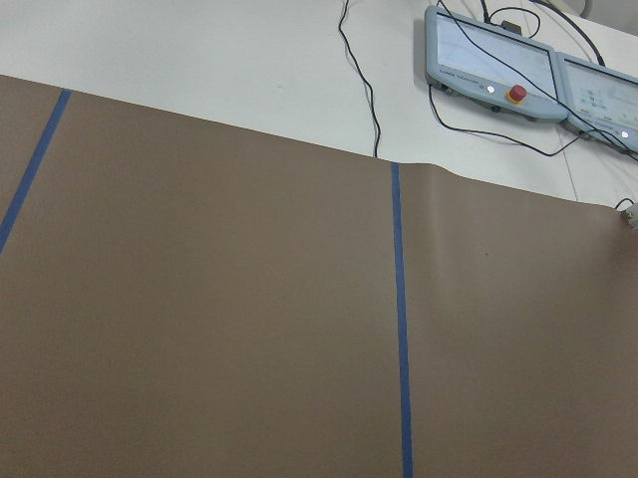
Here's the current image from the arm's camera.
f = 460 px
Which is the more distant of pixel 593,316 and pixel 59,120? Reply in plain English.
Probably pixel 593,316.

Range to pixel 341,33? Measure in cm. Reply in plain English.
That's 87.0 cm.

Is pixel 411,59 more distant from the camera than 130 cm?
Nope.

how far is pixel 375,217 from pixel 593,316 in real life
Measure in cm. Reply in plain English.
Somewhere around 30.3 cm.

How far does pixel 178,203 lie from the point of view of this shot? Measure in cm. Reply in plain English.
Looks like 49.5 cm.

Let me know the depth of pixel 23,148. Measure in cm. Reply in plain English.
Depth: 47.5 cm.

Tell me the distance from the camera to pixel 375,217. Measure in cm. Reply in plain English.
Roughly 55.8 cm from the viewpoint.

